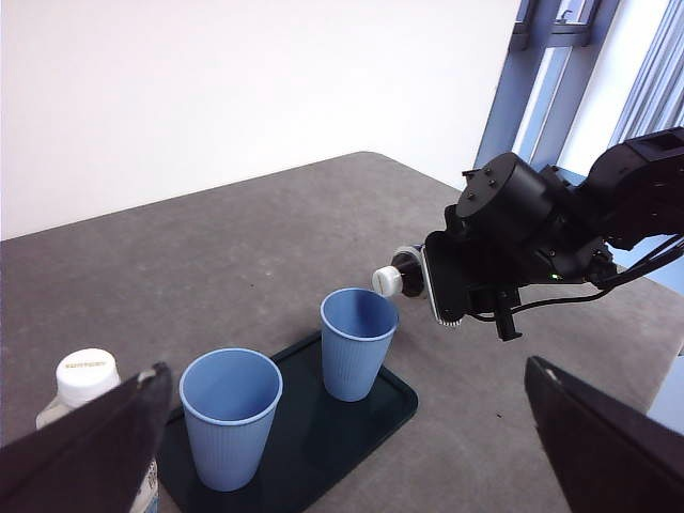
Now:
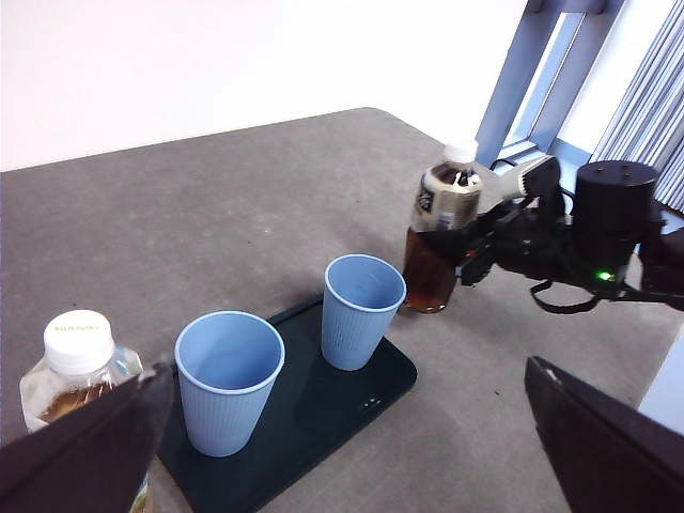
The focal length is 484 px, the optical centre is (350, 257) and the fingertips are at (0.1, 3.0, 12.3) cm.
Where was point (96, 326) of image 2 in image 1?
[102, 362]
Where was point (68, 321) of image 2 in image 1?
[78, 358]
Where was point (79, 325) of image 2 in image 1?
[87, 362]
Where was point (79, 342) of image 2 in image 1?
[88, 376]
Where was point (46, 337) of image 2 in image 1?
[58, 374]
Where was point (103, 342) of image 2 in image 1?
[108, 375]
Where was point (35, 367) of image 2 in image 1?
[50, 404]
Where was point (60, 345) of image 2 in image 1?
[70, 380]
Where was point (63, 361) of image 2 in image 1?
[74, 395]
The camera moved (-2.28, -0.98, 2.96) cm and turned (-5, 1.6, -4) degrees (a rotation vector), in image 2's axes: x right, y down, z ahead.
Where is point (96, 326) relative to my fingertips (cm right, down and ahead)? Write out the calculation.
Match in image 1: (102, 362)
Lens distortion: small
Corrected for the turn = (102, 362) rotated by (5, -1.6, 4) degrees = (83, 302)
Shift in y = 302 - 326 = -24 px
Pixels from centre = 302 - 257 = 45 px
Depth = (focal length * move down - pixels from centre * move ahead) / shift = (484 * (-0.98) - 45 * 2.96) / (-24) = (-474.32 - 133.2) / (-24) = -607.52 / (-24) = 25.3 cm
Right of the camera: about -13.1 cm
Down from the camera: about 3.6 cm
From the fingertips = (right, down, depth) - fingertips = (-13.1, 3.6, 25.3) - (0.1, 3.0, 12.3) = (-13.2, 0.6, 13.0) cm
Between the fingers? no
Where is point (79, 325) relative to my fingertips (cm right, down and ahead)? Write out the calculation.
Match in image 1: (87, 362)
Lens distortion: small
Corrected for the turn = (87, 362) rotated by (5, -1.6, 4) degrees = (68, 301)
Shift in y = 301 - 325 = -24 px
Pixels from centre = 301 - 257 = 44 px
Depth = (focal length * move down - pixels from centre * move ahead) / shift = (484 * (-0.98) - 44 * 2.96) / (-24) = (-474.32 - 130.24) / (-24) = -604.56 / (-24) = 25.2 cm
Right of the camera = (x - centre x) * depth / focal length = (79 - 350) * 25.2 / 484 = -14.1 cm
Down from the camera = (y - centre y) * depth / focal length = (325 - 257) * 25.2 / 484 = 3.5 cm
From the fingertips = (right, down, depth) - fingertips = (-14.1, 3.5, 25.2) - (0.1, 3.0, 12.3) = (-14.2, 0.5, 12.9) cm
Between the fingers? no
